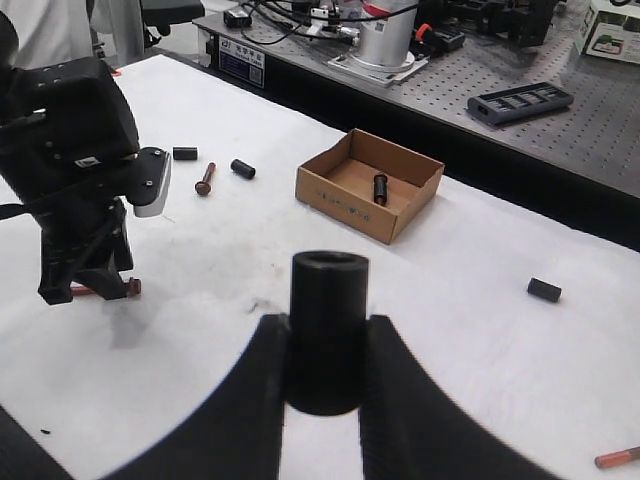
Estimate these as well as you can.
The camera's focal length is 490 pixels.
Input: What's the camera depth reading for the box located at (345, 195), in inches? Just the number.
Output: 24.1
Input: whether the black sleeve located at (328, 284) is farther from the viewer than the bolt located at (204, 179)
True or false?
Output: false
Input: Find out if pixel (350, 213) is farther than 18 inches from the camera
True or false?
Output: true
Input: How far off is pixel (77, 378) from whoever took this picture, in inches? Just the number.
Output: 17.3
